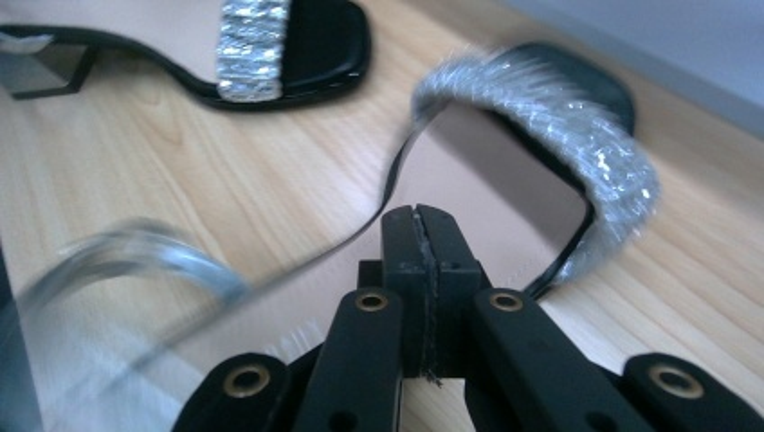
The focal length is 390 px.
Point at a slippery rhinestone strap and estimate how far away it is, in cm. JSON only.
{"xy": [253, 29], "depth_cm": 18.6}
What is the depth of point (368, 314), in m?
0.07
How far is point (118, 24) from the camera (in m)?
0.21
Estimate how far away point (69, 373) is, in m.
0.16
